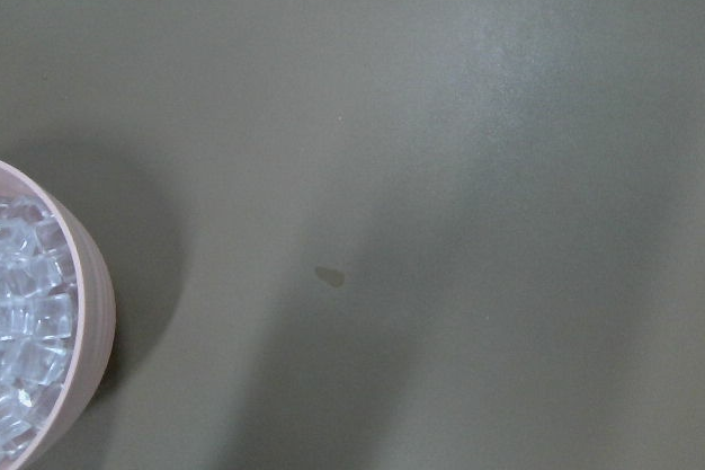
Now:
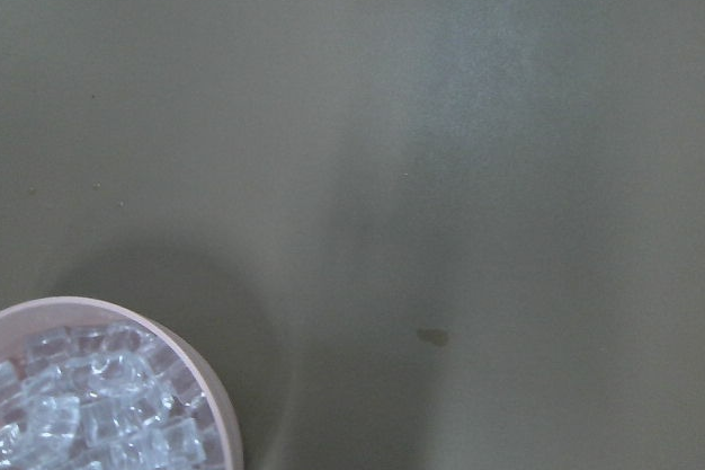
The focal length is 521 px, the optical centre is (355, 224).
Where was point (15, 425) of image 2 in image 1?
out of view
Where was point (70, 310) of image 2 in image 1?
out of view
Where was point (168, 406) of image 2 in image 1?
[53, 285]
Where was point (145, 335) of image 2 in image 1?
[43, 211]
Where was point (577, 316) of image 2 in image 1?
[470, 282]
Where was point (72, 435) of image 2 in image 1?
out of view
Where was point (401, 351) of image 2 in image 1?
[295, 284]
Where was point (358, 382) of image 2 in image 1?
[248, 306]
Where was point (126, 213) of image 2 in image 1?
[67, 106]
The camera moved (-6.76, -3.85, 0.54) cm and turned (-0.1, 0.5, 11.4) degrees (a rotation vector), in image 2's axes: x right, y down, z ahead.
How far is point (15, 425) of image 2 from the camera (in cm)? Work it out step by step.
Same point in image 1: out of view, so can't triangulate
Depth ≈ 31.7 cm
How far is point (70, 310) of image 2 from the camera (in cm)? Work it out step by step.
Same point in image 1: out of view, so can't triangulate
Depth ≈ 31.0 cm
